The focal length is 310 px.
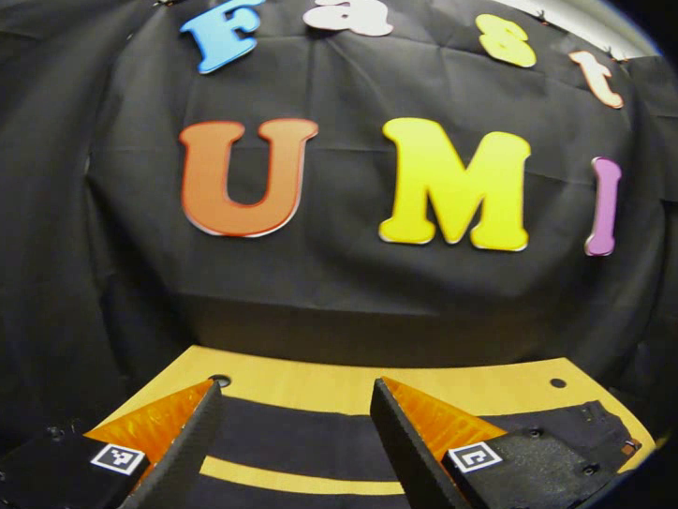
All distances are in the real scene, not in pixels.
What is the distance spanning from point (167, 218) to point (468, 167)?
742 mm

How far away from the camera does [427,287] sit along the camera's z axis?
0.67 meters

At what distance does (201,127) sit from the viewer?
0.62 meters

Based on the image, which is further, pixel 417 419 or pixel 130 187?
pixel 130 187

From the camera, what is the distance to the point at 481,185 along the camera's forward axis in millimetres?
642

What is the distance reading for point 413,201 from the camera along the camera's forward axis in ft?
2.12

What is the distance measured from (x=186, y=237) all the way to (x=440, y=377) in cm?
70.4

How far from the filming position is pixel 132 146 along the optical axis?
594mm

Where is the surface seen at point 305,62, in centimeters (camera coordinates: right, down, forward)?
(-6.6, -55.7, 61.4)

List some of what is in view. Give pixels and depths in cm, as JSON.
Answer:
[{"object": "light wooden table", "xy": [353, 385], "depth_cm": 56.5}]

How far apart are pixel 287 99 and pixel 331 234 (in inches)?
15.43

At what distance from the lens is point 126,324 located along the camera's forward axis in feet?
2.17

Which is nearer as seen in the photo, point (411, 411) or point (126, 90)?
point (411, 411)

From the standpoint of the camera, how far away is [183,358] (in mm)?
601

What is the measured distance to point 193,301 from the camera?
2.201 feet

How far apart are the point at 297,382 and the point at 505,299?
54.7cm

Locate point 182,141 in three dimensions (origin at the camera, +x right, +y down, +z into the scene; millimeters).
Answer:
(-384, -330, 628)
